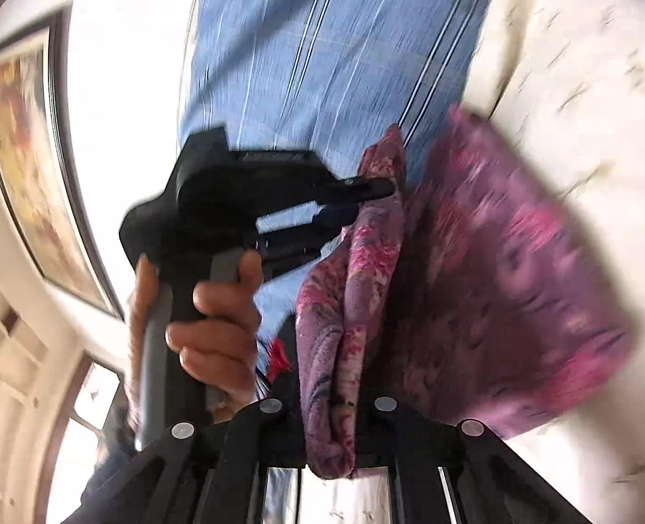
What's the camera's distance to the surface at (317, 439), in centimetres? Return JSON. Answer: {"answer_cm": 6.9}
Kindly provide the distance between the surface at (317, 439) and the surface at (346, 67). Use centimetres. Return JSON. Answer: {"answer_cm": 30.6}
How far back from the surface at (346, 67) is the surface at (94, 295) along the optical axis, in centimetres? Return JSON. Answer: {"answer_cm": 112.0}
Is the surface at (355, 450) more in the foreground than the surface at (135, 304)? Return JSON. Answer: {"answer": true}
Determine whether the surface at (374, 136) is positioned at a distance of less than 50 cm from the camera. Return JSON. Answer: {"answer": true}
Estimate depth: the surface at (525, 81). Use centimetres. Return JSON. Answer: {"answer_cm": 13.9}
